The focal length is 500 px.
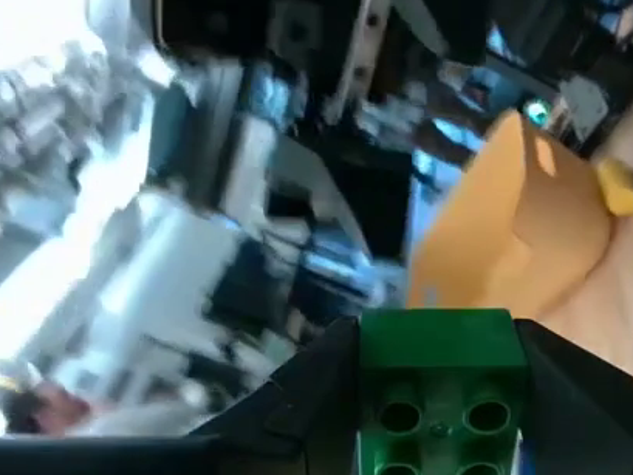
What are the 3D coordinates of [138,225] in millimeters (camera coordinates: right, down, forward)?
(-1527, -103, 4652)

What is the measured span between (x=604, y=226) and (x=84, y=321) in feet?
14.464

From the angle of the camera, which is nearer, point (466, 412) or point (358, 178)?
point (466, 412)

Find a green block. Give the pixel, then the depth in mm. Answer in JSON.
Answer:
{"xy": [443, 395], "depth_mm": 89}

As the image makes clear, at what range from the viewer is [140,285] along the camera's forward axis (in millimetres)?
4483

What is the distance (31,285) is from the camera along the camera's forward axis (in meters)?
3.968

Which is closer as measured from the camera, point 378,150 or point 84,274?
point 378,150

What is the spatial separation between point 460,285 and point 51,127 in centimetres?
368.2

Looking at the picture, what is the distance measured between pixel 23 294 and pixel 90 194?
0.882 metres

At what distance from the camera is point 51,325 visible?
4044mm

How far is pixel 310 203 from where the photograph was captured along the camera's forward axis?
9.71 inches

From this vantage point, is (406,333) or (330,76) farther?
(330,76)

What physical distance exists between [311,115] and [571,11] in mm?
405

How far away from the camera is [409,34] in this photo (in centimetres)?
20.1

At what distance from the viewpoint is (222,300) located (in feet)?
13.578

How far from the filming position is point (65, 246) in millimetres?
4240

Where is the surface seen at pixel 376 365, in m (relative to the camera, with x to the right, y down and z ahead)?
(0.011, 0.023, 0.088)

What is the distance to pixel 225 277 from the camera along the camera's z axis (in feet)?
13.814
